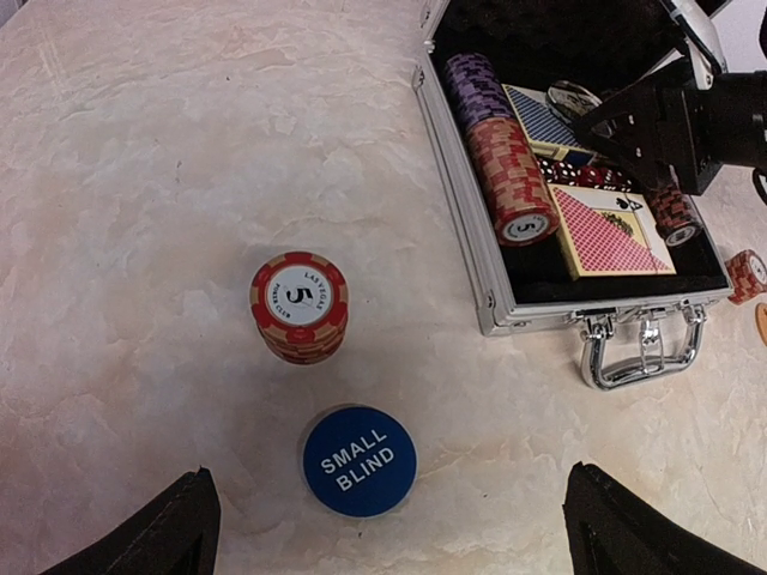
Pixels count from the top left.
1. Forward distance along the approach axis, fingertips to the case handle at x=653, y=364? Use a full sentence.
To be level with the case handle at x=653, y=364, the gripper must still advance 0.107 metres.
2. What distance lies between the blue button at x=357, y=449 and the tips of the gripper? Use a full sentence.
The straight-line distance between the gripper tips and the blue button at x=357, y=449 is 0.081 metres.
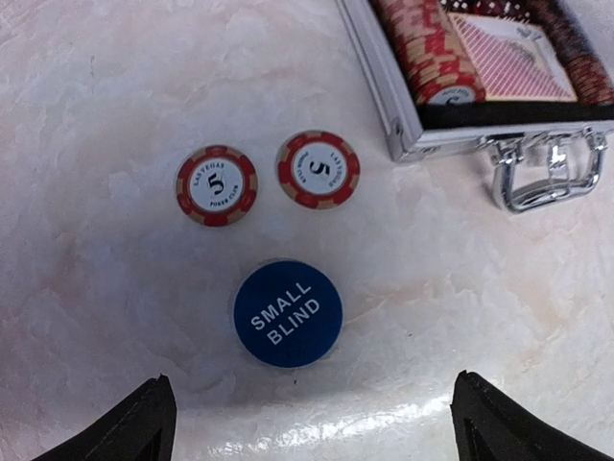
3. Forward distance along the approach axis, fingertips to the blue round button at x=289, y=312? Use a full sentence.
To be level with the blue round button at x=289, y=312, the gripper must still advance 0.055 metres.
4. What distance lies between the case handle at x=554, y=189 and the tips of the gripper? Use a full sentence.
The straight-line distance between the gripper tips and the case handle at x=554, y=189 is 0.179 metres.
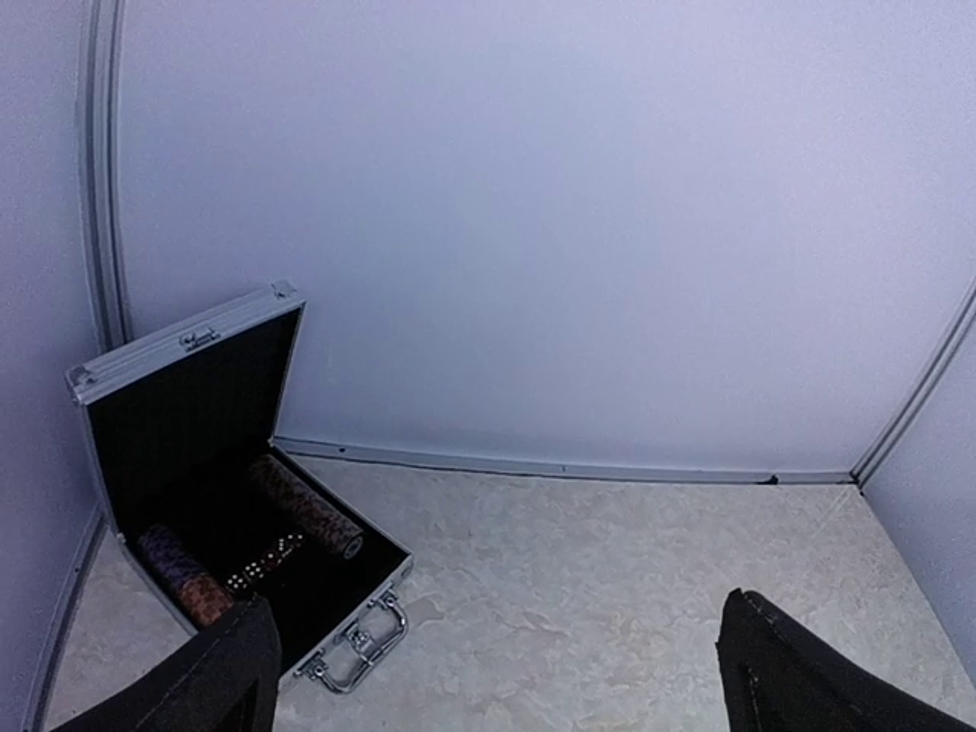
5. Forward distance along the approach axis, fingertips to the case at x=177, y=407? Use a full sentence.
To be level with the case at x=177, y=407, the gripper must still advance 0.257 metres.
